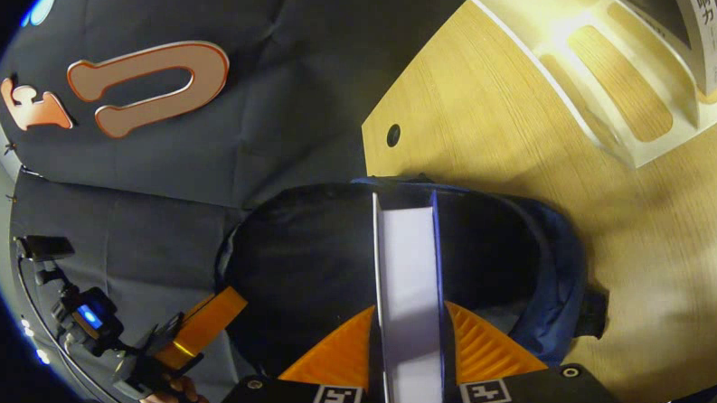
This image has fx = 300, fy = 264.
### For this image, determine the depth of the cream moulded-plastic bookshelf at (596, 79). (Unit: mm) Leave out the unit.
210

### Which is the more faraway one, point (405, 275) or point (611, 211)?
point (611, 211)

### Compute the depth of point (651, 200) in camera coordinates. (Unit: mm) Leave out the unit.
167

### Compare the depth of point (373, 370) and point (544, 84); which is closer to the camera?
point (373, 370)

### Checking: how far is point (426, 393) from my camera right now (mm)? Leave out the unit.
105

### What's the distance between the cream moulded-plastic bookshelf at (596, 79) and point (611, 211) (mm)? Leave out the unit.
164

